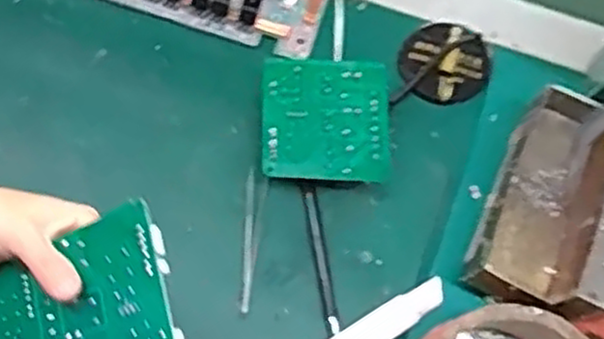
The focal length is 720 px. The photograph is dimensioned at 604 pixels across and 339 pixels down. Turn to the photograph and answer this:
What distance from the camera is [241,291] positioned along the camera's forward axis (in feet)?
1.697

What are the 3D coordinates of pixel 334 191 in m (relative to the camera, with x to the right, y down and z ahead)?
(0.022, 0.017, 0.567)

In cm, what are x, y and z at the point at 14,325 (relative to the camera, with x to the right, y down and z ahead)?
(-16.3, 8.9, 38.4)

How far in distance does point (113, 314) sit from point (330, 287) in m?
0.220

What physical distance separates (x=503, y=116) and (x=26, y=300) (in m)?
0.398

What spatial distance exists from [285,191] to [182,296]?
0.369 feet

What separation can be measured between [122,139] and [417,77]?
23.8cm

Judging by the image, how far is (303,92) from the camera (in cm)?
56.4

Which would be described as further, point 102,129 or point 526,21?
point 526,21

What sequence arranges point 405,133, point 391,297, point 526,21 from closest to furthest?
point 391,297
point 405,133
point 526,21

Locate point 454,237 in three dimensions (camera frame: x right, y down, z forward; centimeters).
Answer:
(10.9, 5.1, 56.7)

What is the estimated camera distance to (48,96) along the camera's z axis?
21.89 inches

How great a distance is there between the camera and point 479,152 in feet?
1.956

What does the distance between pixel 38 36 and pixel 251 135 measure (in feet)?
0.633

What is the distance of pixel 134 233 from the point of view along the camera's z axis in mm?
341

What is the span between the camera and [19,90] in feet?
1.808

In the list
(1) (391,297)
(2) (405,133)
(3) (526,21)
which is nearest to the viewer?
(1) (391,297)

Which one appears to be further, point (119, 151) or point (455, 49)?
point (455, 49)

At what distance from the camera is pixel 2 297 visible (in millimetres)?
391

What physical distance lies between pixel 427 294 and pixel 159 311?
26.0cm

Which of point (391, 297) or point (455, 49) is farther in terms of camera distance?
point (455, 49)

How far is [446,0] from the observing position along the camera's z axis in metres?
0.653

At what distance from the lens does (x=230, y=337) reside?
503mm
